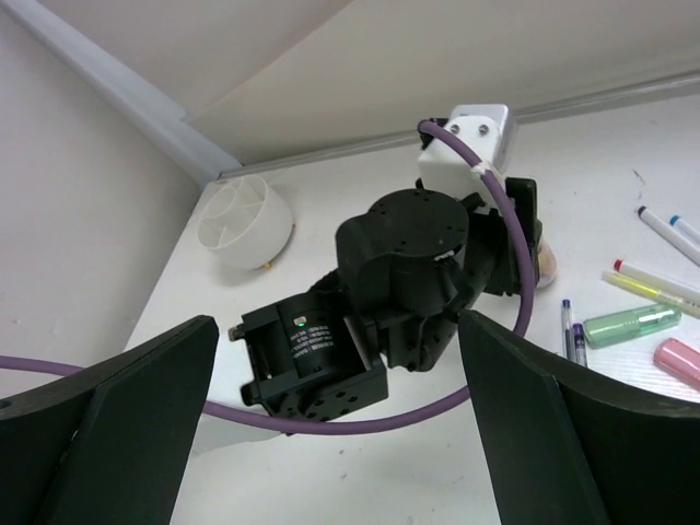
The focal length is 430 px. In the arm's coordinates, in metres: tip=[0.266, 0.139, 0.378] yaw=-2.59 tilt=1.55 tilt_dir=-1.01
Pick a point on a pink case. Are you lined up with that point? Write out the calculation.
Pink case: at (674, 356)
Where the gripper would land, going straight down: (532, 497)
Offset right in the picture ≈ 0.154 m
Offset up in the picture ≈ 0.097 m
Picture right, in the arm's axes = (cos(yaw), sin(yaw)) = (cos(-2.59), sin(-2.59)) = (-0.852, -0.524)
Picture up, in the arm's axes = (-sin(yaw), cos(yaw)) = (0.524, -0.852)
Move = offset right × picture right + offset up × picture up = 0.154 × (-0.852, -0.524) + 0.097 × (0.524, -0.852) = (-0.080, -0.163) m
Goal = tip + move = (0.266, 0.139) + (-0.080, -0.163) = (0.186, -0.024) m
Length of the move = √((-0.080)² + (-0.163)²) = 0.182 m
Lined up (within 0.02 m)? 0.182 ≥ 0.02, so no
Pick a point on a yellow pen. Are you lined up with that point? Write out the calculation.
Yellow pen: at (630, 284)
Where the gripper would land, going straight down: (532, 497)
Offset right in the picture ≈ 0.148 m
Offset up in the picture ≈ 0.180 m
Picture right, in the arm's axes = (cos(yaw), sin(yaw)) = (cos(-2.59), sin(-2.59)) = (-0.852, -0.524)
Picture up, in the arm's axes = (-sin(yaw), cos(yaw)) = (0.524, -0.852)
Move = offset right × picture right + offset up × picture up = 0.148 × (-0.852, -0.524) + 0.180 × (0.524, -0.852) = (-0.032, -0.231) m
Goal = tip + move = (0.266, 0.139) + (-0.032, -0.231) = (0.234, -0.092) m
Length of the move = √((-0.032)² + (-0.231)²) = 0.233 m
Lined up (within 0.02 m)? 0.233 ≥ 0.02, so no
